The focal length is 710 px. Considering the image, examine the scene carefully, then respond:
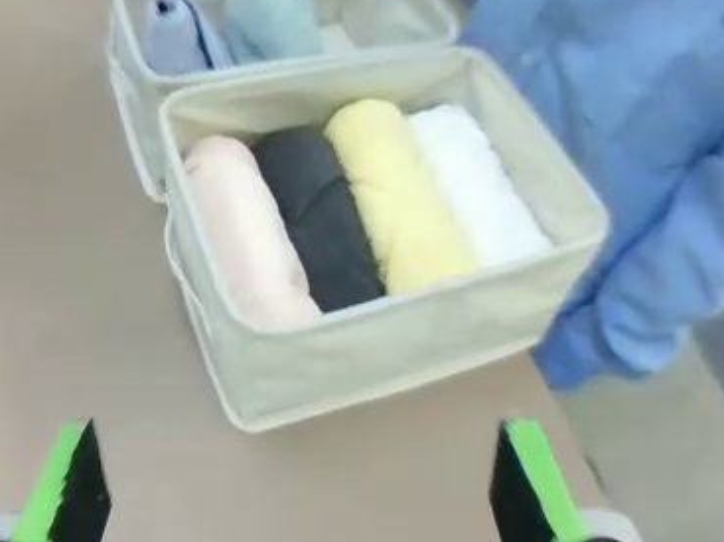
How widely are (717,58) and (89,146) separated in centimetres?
55.4

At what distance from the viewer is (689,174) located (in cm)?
59.8

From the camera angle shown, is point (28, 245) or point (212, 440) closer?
point (212, 440)

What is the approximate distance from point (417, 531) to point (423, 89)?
36.1 centimetres

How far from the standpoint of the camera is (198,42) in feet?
1.701

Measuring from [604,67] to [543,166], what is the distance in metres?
0.115

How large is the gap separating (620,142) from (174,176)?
0.381 metres

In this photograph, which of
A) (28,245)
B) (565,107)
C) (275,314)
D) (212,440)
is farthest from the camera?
(565,107)

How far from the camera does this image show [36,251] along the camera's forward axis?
0.559 metres

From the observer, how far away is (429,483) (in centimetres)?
51.4

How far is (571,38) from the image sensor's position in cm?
59.8

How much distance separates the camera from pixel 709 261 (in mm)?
590

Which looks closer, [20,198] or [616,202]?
[20,198]

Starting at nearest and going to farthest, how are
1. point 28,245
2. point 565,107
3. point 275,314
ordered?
point 275,314 → point 28,245 → point 565,107

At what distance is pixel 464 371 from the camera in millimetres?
573

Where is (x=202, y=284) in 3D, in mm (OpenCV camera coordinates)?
(-102, 9, 452)

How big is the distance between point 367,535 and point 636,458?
49.44 inches

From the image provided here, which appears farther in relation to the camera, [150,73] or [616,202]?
[616,202]

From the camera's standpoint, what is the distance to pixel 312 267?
51.3 cm

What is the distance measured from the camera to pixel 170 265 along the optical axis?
0.577m

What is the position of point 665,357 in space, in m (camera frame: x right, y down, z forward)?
(0.322, 0.093, 0.711)

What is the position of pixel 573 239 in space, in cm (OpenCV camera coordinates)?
(16.1, -2.3, 52.9)

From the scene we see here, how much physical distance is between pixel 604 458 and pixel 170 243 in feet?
4.160
